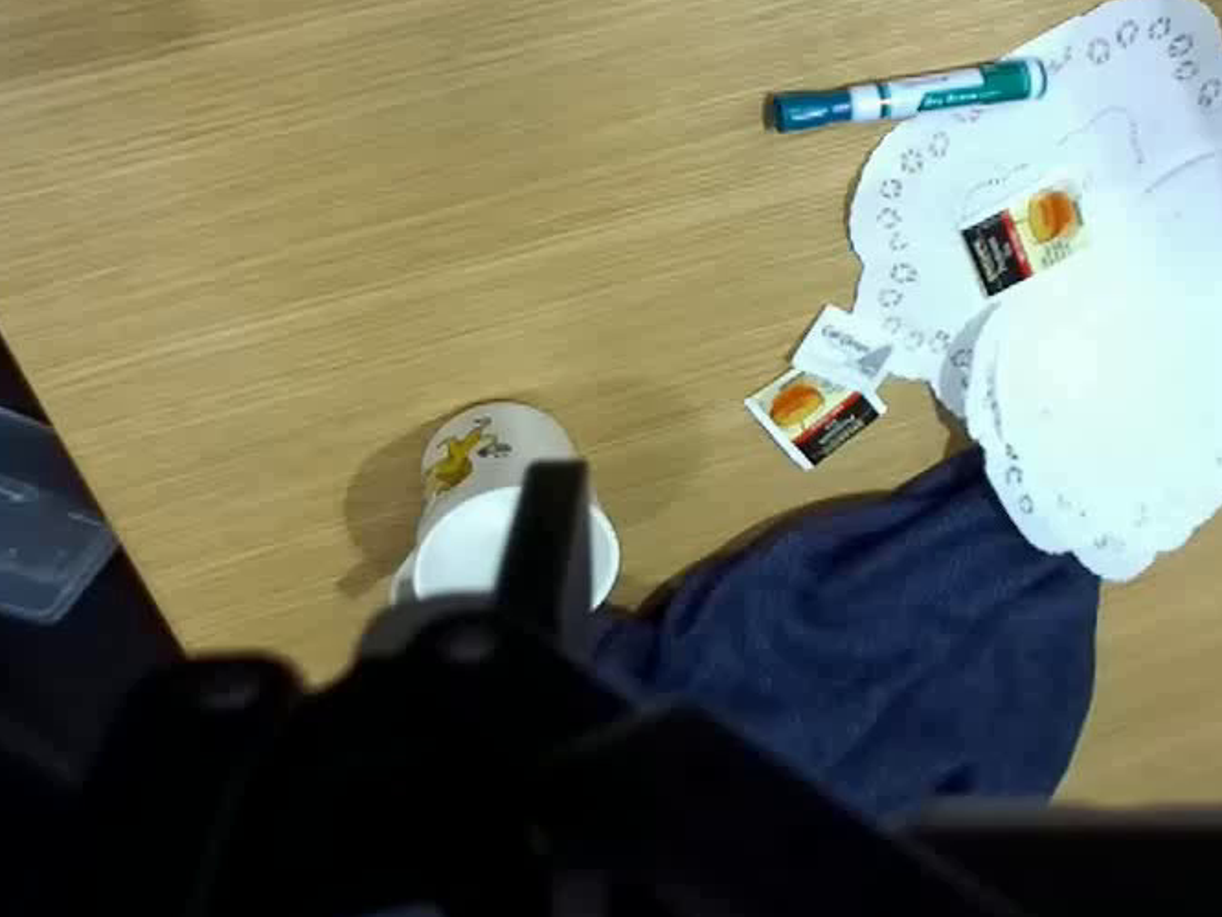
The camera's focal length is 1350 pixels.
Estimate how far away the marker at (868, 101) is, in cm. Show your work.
Actual span: about 13.6 cm
Edge pixels: (762, 118), (1049, 74)
Span in pixels = sqrt((1049 - 762)^2 + (118 - 74)^2) = 290 px
Distance from the camera = focal length * actual span / span in pixels = 1350 * 13.6 / 290 = 63.3 cm
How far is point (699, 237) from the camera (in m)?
0.65
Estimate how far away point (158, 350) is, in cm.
61.1
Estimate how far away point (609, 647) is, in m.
0.73
